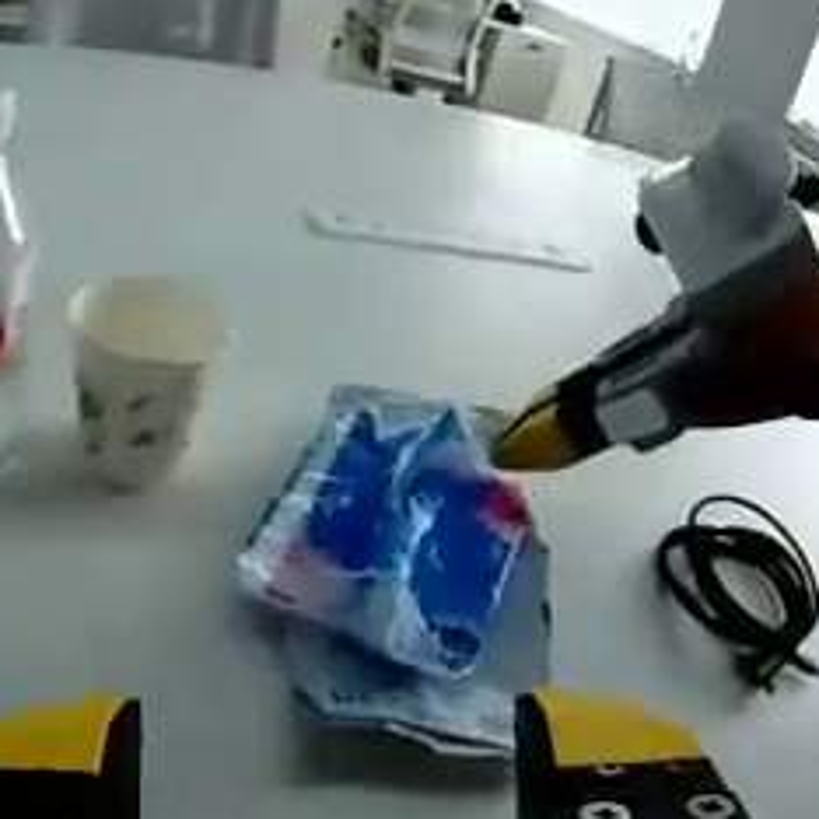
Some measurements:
Seen through the front of a slide of this image, which side holds the cup, left or right?
[a] right
[b] left
b
To line the small blue packet seen at (390, 540) up vertically with the cup in the picture, must the small blue packet seen at (390, 540) slide to the left?
[a] yes
[b] no
a
